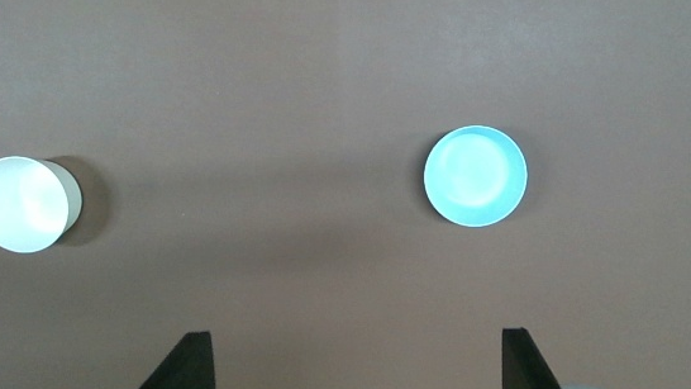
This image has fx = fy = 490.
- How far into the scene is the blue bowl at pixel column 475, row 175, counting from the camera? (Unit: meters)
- 0.609 meters.
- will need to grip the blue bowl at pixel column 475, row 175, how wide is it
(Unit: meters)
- 0.124 meters.
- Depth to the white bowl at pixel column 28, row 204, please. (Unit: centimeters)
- 60.2 centimeters.
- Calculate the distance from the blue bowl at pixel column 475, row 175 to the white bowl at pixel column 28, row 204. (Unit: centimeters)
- 55.6 centimeters.
